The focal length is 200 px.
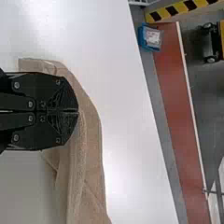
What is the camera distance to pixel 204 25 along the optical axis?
3.632 metres

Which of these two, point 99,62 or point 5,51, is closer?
point 5,51

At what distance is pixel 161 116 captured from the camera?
7.643ft

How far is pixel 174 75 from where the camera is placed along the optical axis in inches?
103.54

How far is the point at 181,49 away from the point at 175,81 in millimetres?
562

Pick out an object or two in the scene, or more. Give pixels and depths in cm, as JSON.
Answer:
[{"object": "bunched towel", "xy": [90, 158], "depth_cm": 42.1}]

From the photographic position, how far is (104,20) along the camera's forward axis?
48.8cm

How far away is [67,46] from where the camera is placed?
1.349 feet

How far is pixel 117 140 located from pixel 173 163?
2237 millimetres

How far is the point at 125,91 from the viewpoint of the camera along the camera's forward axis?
53.8 centimetres

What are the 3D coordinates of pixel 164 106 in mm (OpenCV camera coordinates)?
(642, -62, 2396)

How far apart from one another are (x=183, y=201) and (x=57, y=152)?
9.465ft

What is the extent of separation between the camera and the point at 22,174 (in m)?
0.343

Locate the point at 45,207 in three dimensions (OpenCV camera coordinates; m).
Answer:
(-0.111, 0.163, 0.366)

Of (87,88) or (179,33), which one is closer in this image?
(87,88)

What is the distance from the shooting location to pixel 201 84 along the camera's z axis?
11.761 feet

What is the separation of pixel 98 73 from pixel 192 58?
10.608ft

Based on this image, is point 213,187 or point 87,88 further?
point 213,187
